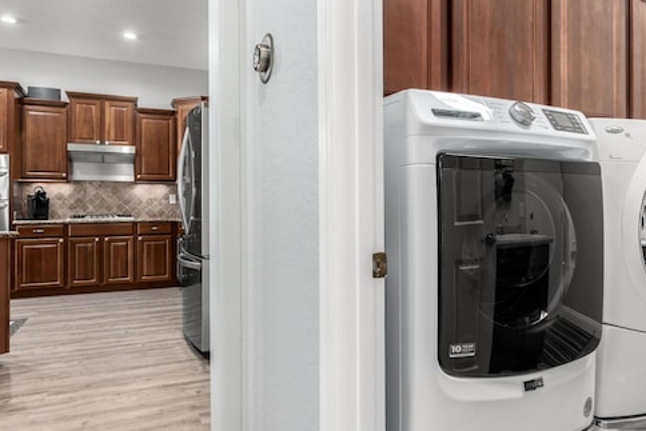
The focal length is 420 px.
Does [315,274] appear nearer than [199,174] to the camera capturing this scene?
Yes

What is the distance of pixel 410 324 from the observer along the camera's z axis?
107 centimetres

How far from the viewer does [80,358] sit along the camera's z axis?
3120 mm

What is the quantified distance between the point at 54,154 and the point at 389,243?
5.78 meters

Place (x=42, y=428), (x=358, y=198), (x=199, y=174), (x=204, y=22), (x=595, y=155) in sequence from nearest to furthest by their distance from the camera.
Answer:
(x=358, y=198), (x=595, y=155), (x=42, y=428), (x=199, y=174), (x=204, y=22)

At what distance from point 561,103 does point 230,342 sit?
1842mm

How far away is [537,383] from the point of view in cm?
122

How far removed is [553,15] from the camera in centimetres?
200

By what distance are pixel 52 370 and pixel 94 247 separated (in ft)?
9.31

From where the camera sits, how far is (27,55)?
220 inches

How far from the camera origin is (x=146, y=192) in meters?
6.35

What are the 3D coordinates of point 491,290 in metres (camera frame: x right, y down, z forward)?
(0.45, 0.20, 1.14)

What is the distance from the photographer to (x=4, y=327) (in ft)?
9.67

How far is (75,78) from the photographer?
584 centimetres

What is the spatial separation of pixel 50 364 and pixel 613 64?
3.95m

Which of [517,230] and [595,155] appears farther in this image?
[595,155]

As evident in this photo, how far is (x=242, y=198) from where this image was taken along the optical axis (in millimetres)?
1625

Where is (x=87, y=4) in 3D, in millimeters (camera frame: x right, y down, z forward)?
(-2452, -2194, 4301)

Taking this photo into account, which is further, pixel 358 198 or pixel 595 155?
pixel 595 155

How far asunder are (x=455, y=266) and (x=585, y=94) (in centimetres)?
159

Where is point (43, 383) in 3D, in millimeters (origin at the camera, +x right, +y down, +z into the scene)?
(-1788, 1072, 2681)

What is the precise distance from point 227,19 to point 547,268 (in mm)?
1412

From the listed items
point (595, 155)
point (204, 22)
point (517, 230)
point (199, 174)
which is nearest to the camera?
point (517, 230)
